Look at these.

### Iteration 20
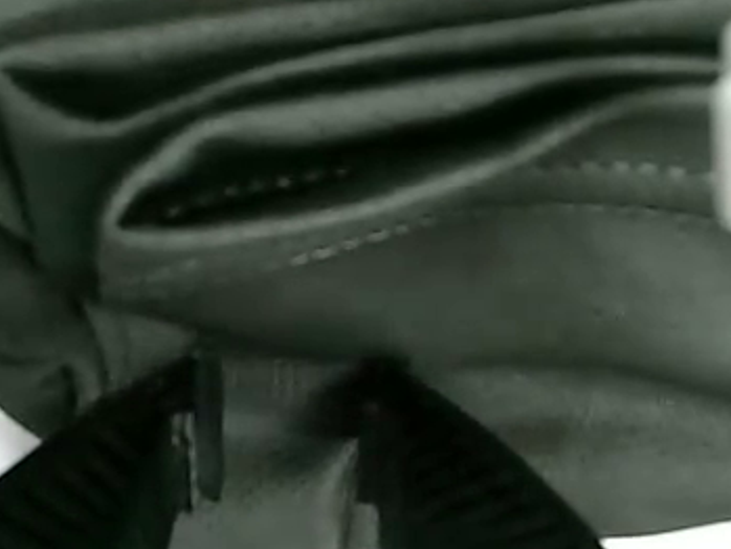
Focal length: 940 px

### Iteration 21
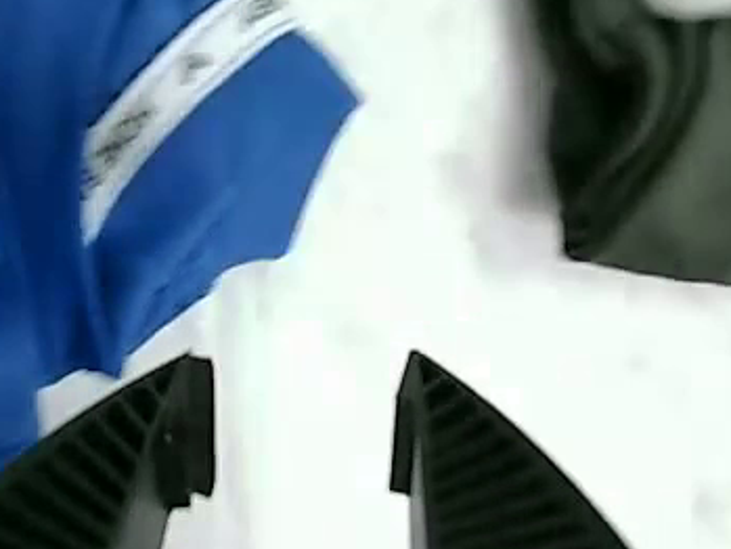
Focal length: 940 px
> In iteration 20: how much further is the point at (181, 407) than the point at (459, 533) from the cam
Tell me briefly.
Just about 2.1 cm.
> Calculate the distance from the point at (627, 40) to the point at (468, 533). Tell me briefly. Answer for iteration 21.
~10.9 cm
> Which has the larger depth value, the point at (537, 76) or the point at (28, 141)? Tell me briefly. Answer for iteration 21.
It's the point at (537, 76).
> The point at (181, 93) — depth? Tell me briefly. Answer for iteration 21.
Looks like 15.4 cm.
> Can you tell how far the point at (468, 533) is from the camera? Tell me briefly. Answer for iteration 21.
Looks like 9.8 cm.
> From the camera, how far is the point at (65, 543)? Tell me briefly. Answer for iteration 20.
It's 9.3 cm away.
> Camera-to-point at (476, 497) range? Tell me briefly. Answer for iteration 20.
I'd say 10.5 cm.
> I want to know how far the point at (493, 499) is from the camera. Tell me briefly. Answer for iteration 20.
Looks like 10.5 cm.
